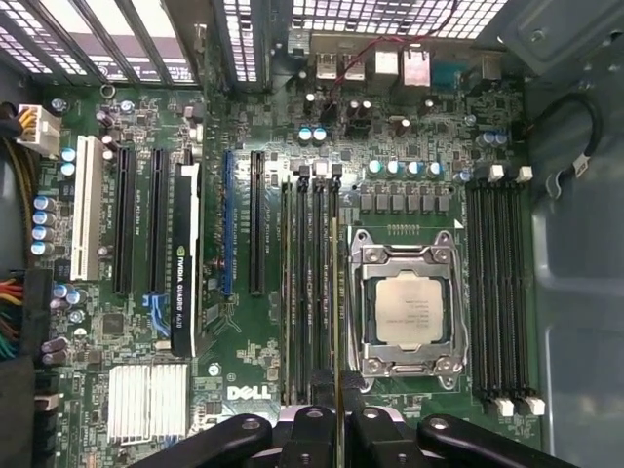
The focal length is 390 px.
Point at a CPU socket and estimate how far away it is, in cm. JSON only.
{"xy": [406, 324], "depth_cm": 24.2}
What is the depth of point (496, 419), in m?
0.249
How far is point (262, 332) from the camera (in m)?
0.241
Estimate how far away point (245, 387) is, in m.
0.237
